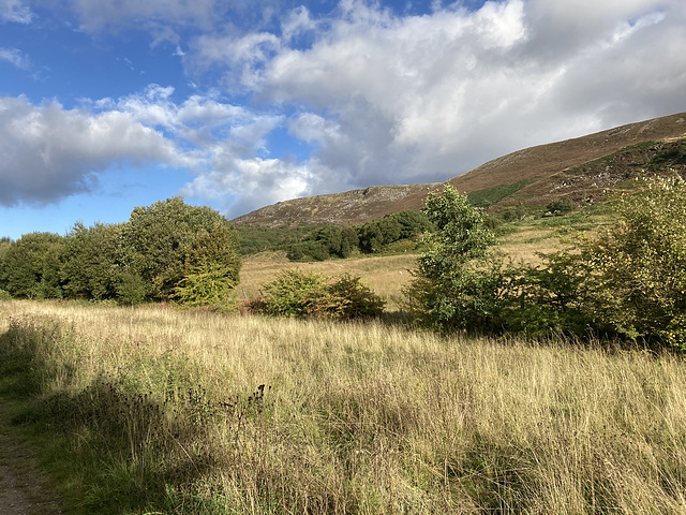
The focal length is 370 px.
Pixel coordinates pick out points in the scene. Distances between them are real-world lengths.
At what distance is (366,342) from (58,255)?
3264 centimetres

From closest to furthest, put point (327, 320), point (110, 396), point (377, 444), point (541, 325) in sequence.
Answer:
point (377, 444) < point (110, 396) < point (541, 325) < point (327, 320)

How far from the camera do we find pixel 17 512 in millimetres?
3576

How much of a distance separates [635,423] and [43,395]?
27.9ft

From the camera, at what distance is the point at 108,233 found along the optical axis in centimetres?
2811

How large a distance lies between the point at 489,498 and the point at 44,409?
6597 millimetres

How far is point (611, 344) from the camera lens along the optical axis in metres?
7.95

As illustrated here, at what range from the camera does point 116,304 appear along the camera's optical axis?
87.1 feet

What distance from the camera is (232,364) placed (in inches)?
269

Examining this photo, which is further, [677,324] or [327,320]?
[327,320]

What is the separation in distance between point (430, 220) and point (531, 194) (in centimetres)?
7004

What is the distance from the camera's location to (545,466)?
324 cm

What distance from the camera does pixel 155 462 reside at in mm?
3891

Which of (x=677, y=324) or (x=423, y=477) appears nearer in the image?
(x=423, y=477)

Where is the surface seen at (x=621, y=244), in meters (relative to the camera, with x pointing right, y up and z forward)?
(5.63, 0.27, 7.58)

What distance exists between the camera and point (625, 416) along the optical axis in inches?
159

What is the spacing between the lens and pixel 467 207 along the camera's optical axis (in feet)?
35.5

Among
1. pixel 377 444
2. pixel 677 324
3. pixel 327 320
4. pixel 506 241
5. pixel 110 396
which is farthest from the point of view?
pixel 506 241

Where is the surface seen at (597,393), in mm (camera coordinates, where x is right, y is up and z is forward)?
(3235, -1723, 4762)

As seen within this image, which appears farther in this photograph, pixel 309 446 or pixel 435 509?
pixel 309 446

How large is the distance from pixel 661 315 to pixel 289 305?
1316 cm

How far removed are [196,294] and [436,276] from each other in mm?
15947

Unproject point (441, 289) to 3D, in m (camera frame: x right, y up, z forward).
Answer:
(2.90, -0.93, 11.06)
